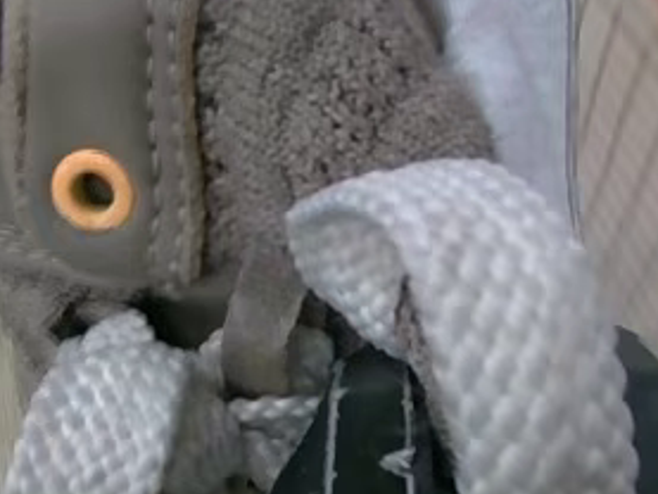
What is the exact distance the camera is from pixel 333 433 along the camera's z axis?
69 mm

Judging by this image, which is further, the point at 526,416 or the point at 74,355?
the point at 74,355

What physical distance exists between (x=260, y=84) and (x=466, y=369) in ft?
0.116

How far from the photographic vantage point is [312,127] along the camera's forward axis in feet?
0.278

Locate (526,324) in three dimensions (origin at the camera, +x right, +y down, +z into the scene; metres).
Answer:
(0.013, 0.005, 0.062)

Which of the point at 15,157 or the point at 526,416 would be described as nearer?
the point at 526,416

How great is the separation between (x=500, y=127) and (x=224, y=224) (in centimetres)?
3.3

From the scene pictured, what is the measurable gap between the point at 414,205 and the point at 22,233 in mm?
44

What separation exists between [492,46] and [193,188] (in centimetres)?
3.7

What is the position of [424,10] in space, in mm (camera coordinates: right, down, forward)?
(10, -24, 97)

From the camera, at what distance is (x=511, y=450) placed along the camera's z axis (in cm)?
6.0

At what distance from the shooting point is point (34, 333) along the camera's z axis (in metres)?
0.098

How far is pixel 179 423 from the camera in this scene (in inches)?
3.21

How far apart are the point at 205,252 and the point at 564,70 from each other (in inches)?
1.85

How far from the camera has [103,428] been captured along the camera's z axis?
7.9cm

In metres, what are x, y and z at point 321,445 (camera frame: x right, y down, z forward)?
(-0.001, 0.015, 0.068)

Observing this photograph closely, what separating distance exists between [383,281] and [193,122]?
0.083ft

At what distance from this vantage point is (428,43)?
0.090m

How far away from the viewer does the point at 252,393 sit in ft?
0.297

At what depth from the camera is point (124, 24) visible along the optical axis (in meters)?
0.083

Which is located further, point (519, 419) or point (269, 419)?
point (269, 419)
